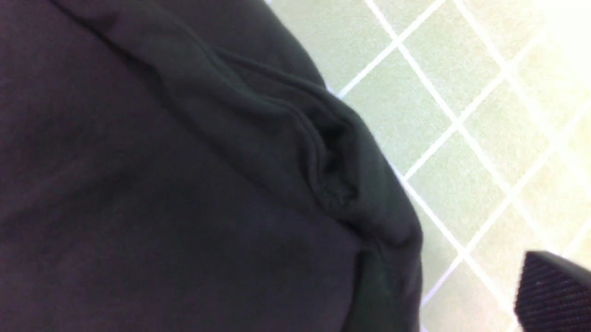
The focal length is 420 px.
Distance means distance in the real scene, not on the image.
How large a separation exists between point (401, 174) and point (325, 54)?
0.062 m

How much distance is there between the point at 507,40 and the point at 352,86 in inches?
3.45

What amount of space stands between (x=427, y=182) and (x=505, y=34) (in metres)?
0.084

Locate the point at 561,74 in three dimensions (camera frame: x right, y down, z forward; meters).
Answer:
(0.133, -0.051, 0.218)

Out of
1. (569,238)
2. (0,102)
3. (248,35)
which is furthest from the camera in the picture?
(569,238)

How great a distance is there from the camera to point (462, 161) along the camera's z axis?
0.198 m

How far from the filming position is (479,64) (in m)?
0.200

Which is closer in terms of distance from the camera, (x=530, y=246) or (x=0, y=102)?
(x=0, y=102)

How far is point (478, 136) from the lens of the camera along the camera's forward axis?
0.657 feet

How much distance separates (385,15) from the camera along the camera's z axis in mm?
181

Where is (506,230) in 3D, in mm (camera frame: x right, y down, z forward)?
(99, 28, 207)

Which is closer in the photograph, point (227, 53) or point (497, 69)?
point (227, 53)

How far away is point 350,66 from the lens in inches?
6.98

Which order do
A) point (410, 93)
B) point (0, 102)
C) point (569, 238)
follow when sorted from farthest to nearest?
point (569, 238)
point (410, 93)
point (0, 102)

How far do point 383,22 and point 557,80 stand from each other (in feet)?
0.341

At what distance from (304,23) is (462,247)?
12.5 cm

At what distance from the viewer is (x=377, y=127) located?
18.3cm

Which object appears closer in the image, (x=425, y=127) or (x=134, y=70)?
(x=134, y=70)

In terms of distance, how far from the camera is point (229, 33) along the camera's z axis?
0.520 feet

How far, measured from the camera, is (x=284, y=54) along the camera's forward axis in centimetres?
16.5

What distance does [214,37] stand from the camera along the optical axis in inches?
6.14

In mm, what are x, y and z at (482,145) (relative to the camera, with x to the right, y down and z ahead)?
(86, -13, 201)
